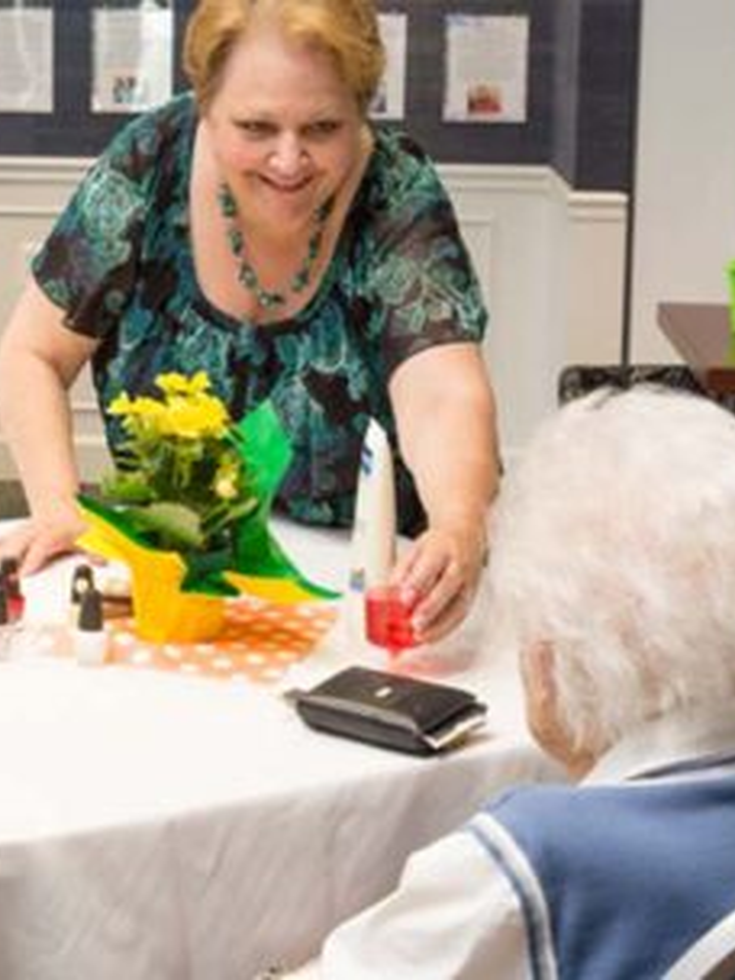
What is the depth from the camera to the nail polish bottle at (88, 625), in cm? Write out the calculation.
Edge pixels: (91, 585), (91, 665)
Actual size across the view ≈ 7.7 cm
Apparent size = 665 - 585 = 80 px
Focal length ≈ 2540 px
Depth = focal length × actual size / apparent size = 2540 × 7.7 / 80 = 244.5 cm
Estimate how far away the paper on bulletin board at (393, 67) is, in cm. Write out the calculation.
Edge pixels: (393, 12), (388, 120)
Actual size across the view ≈ 27.5 cm
Apparent size = √((393 - 388)² + (120 - 12)²) = 108 px
Depth = focal length × actual size / apparent size = 2540 × 27.5 / 108 = 646.8 cm
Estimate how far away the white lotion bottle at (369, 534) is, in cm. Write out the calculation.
Edge pixels: (376, 420), (370, 647)
Actual size across the view ≈ 23.3 cm
Apparent size = √((376 - 370)² + (647 - 420)²) = 227 px
Depth = focal length × actual size / apparent size = 2540 × 23.3 / 227 = 260.7 cm
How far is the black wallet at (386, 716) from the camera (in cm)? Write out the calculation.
Edge pixels: (288, 690), (472, 731)
Actual size across the view ≈ 16.6 cm
Apparent size = √((472 - 288)² + (731 - 690)²) = 189 px
Depth = focal length × actual size / apparent size = 2540 × 16.6 / 189 = 223.1 cm
